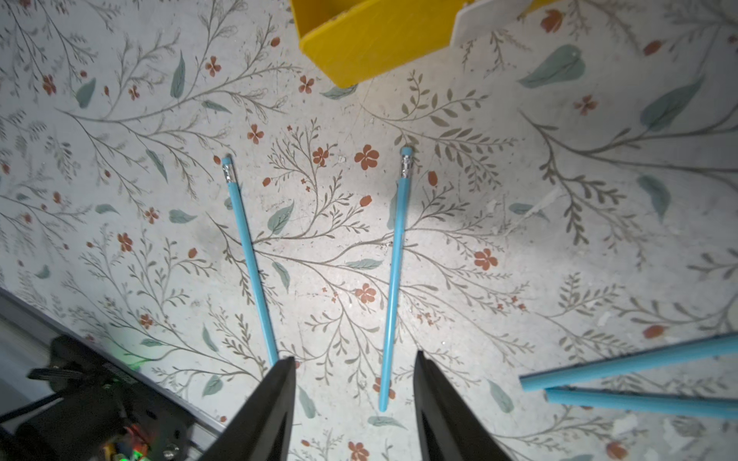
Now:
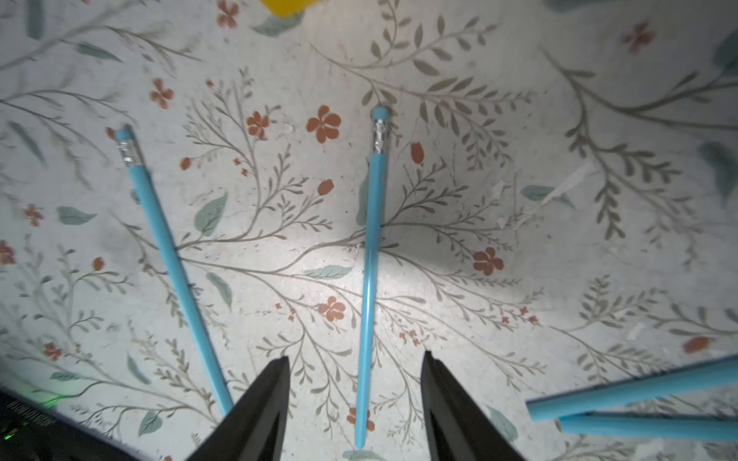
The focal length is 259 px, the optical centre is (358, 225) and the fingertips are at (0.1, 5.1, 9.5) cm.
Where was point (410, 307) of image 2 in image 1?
[425, 293]
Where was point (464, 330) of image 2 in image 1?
[468, 313]
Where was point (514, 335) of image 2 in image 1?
[507, 319]
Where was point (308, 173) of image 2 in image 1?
[354, 190]
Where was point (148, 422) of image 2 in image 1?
[211, 384]
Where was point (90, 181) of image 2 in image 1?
[196, 192]
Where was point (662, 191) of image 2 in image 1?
[613, 210]
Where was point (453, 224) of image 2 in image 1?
[458, 230]
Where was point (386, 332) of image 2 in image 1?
[407, 313]
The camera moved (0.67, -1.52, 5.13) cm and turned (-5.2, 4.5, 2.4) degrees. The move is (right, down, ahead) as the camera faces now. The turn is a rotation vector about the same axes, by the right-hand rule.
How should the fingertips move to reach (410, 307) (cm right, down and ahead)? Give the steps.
Match in image 1: (425, 293)
Lens distortion: small
Corrected for the turn = (425, 293) rotated by (5.2, -4.5, -2.4) degrees = (405, 265)
Shift in y = 265 - 307 = -42 px
Pixels from centre = 265 - 225 = 40 px
Depth = (focal length * move down - pixels from centre * move ahead) / shift = (259 * (-1.52) - 40 * 5.13) / (-42) = (-393.68 - 205.2) / (-42) = -598.88 / (-42) = 14.3 cm
Right of the camera ≈ 2.9 cm
Down from the camera ≈ 4.2 cm
From the fingertips = (right, down, depth) - fingertips = (2.9, 4.2, 14.3) - (0.1, 5.1, 9.5) = (2.8, -0.9, 4.8) cm
If I closed now, would that point be between the fingertips? no
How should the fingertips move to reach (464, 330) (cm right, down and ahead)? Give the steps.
Match in image 1: (468, 313)
Lens distortion: small
Corrected for the turn = (468, 313) rotated by (5.2, -4.5, -2.4) degrees = (445, 281)
Shift in y = 281 - 330 = -49 px
Pixels from centre = 281 - 225 = 56 px
Depth = (focal length * move down - pixels from centre * move ahead) / shift = (259 * (-1.52) - 56 * 5.13) / (-49) = (-393.68 - 287.28) / (-49) = -680.96 / (-49) = 13.9 cm
Right of the camera ≈ 5.8 cm
Down from the camera ≈ 5.3 cm
From the fingertips = (right, down, depth) - fingertips = (5.8, 5.3, 13.9) - (0.1, 5.1, 9.5) = (5.7, 0.2, 4.4) cm
If I closed now, would that point be between the fingertips? no
